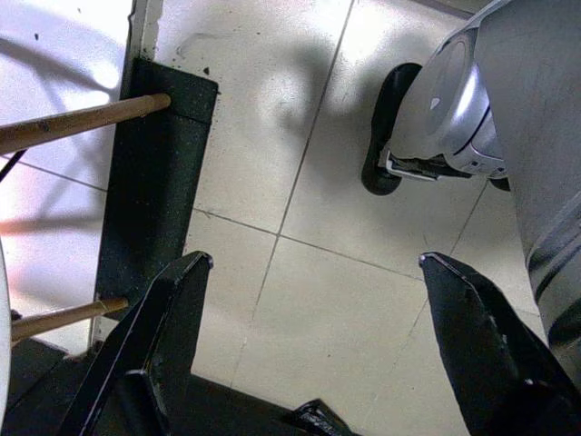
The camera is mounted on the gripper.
What's the range from the camera to the spot at (270, 19)?
A. 1026 millimetres
B. 531 millimetres
B
From where this photo was taken, how far away is the spot at (49, 211)?
A. 308 millimetres
B. 152 millimetres
C. 626 millimetres
C
What distance separates the spot at (192, 278) from the camera?
A. 45 millimetres
B. 93 millimetres
C. 134 millimetres
D. 65 millimetres
B
Let me know the depth of the spot at (366, 405).
A. 1252 millimetres
B. 722 millimetres
C. 2172 millimetres
B
Give me the range from the camera to the spot at (33, 286).
A. 665 millimetres
B. 3209 millimetres
C. 303 millimetres
D. 1461 millimetres
A
